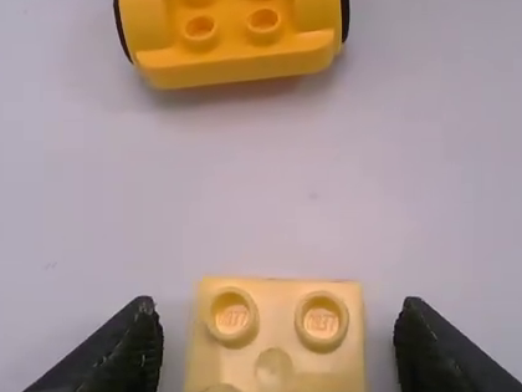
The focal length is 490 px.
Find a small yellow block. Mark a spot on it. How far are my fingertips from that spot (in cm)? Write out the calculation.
Where the fingertips would meet: at (275, 323), depth: about 9.5 cm
Small yellow block: at (276, 371), depth: about 8.5 cm
Ahead = object depth - fingertip depth = 8.5 - 9.5 = -1.0 cm
Right of the fingertips: about 0.0 cm
Down from the fingertips: about 0.5 cm
Total distance = sqrt(ahead^2 + right^2 + down^2) = sqrt((-1.0)^2 + 0.0^2 + 0.5^2) = 1.1 cm
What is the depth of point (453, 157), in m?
0.127
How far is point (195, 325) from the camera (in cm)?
9.1
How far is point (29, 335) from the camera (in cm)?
11.1
